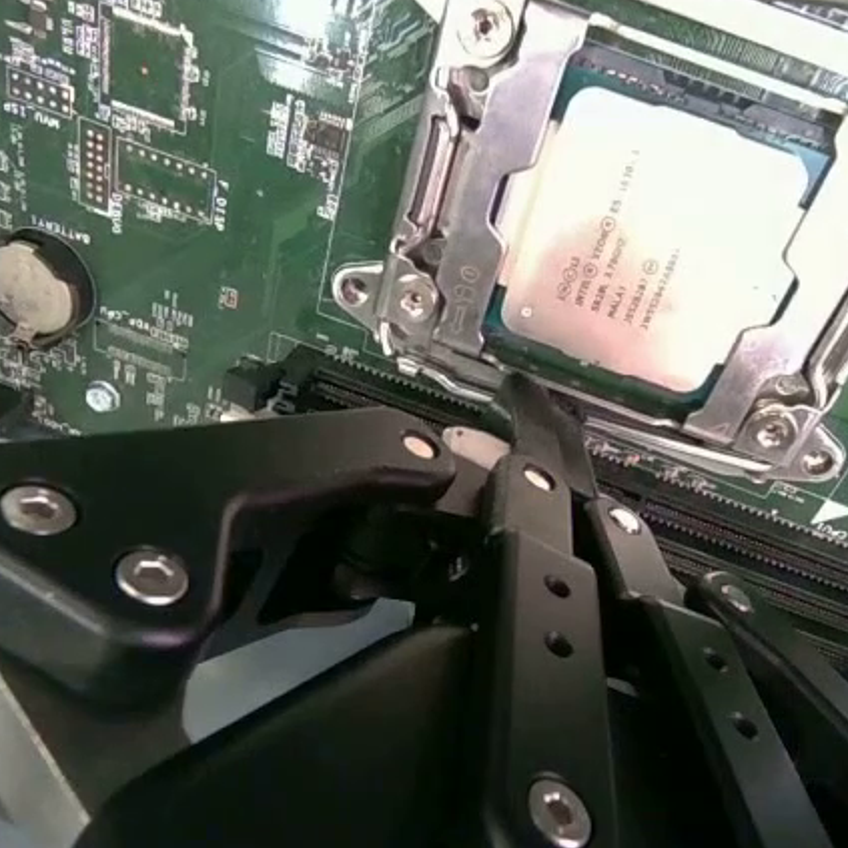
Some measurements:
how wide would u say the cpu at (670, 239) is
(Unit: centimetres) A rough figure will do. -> 5 centimetres
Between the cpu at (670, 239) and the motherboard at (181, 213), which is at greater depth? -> The motherboard
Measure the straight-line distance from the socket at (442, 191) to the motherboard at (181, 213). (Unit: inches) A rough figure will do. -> 2 inches
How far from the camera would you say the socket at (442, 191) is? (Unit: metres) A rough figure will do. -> 0.14 metres
